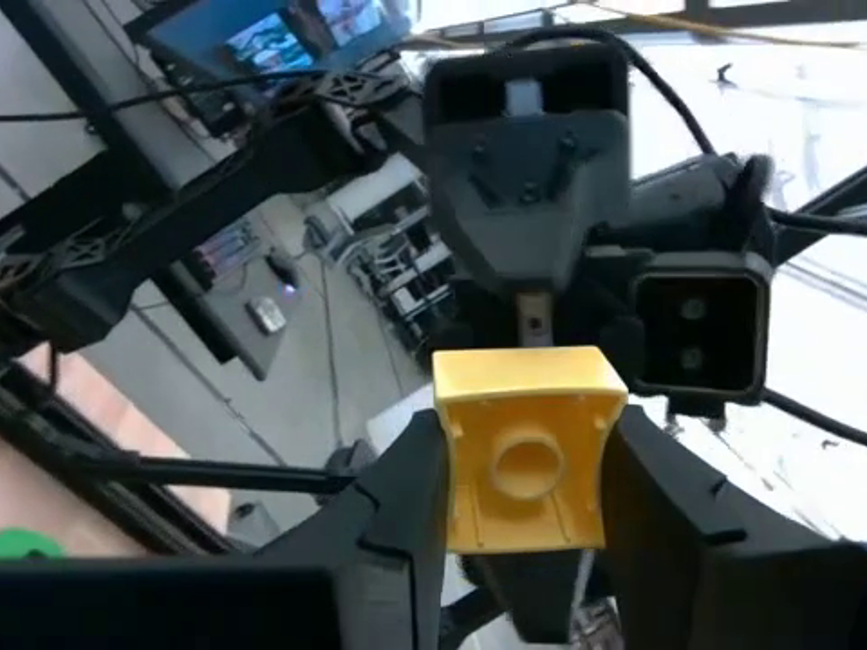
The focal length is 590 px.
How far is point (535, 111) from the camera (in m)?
0.170
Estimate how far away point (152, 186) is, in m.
0.880
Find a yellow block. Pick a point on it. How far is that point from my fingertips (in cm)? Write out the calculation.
Where the fingertips would meet: pixel (514, 432), depth ~ 11.0 cm
Yellow block: pixel (530, 399), depth ~ 9.6 cm
Forward = object depth - fingertip depth = 9.6 - 11.0 = -1.4 cm
Right of the fingertips ~ 0.1 cm
Down from the fingertips ~ -0.8 cm
Distance = sqrt(forward**2 + right**2 + down**2) = sqrt((-1.4)**2 + 0.1**2 + (-0.8)**2) = 1.6 cm
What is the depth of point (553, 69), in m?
0.170
